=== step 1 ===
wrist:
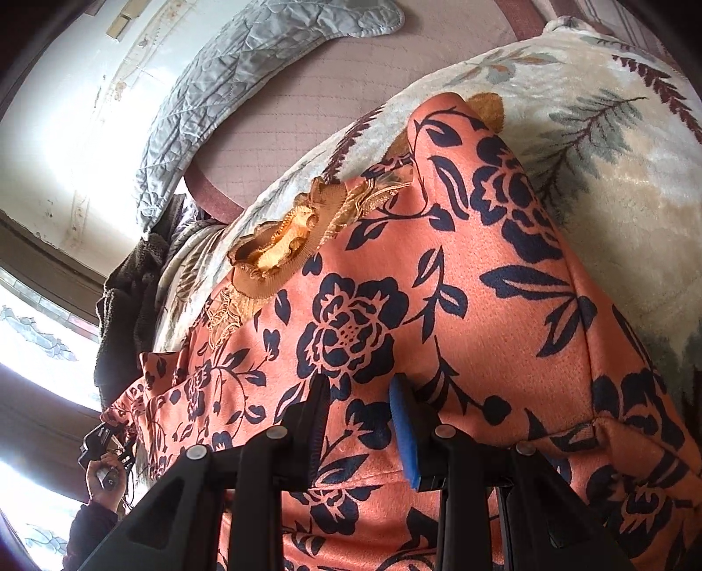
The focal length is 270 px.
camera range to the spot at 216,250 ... 17 inches
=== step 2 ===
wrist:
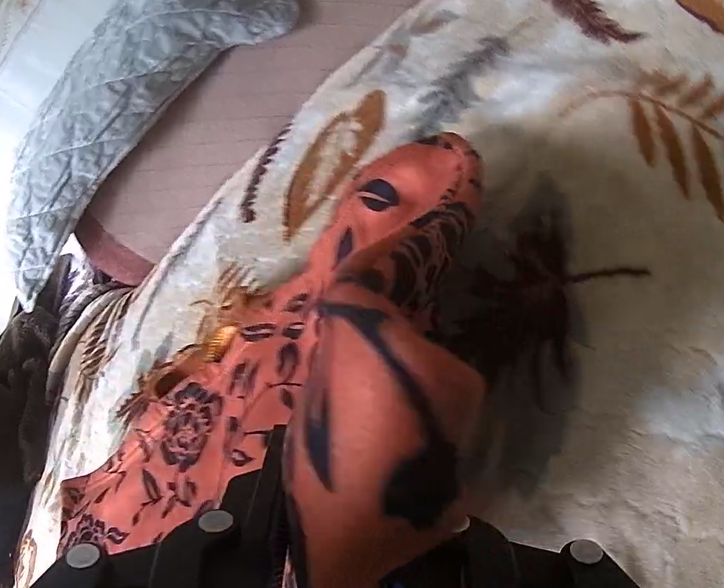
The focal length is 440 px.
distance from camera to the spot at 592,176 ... 8 inches
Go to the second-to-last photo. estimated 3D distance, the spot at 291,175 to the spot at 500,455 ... 15 inches
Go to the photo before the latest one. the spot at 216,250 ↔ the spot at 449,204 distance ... 17 inches
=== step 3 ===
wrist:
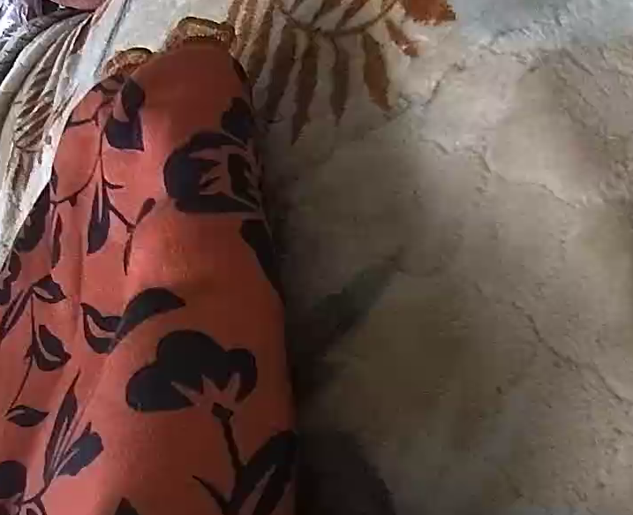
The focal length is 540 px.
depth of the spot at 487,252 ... 5 inches
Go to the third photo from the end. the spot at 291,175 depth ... 13 inches
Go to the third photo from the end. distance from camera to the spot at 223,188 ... 17 inches
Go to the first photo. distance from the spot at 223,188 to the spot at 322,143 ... 9 inches
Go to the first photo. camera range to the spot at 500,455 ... 3 inches
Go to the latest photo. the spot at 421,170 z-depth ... 5 inches
